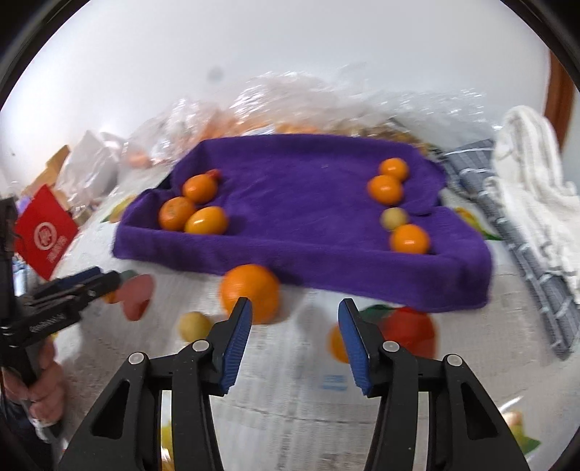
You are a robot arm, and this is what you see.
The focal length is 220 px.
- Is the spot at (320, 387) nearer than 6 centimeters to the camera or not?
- Nope.
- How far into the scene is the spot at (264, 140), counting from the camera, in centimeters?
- Depth: 29.9 centimeters.
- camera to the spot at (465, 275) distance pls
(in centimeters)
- About 13.2 centimeters from the camera.
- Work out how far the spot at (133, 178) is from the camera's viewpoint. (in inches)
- Roughly 13.9 inches from the viewpoint.
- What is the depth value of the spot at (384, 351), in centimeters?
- 7.1 centimeters from the camera.
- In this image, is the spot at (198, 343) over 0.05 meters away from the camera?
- Yep.
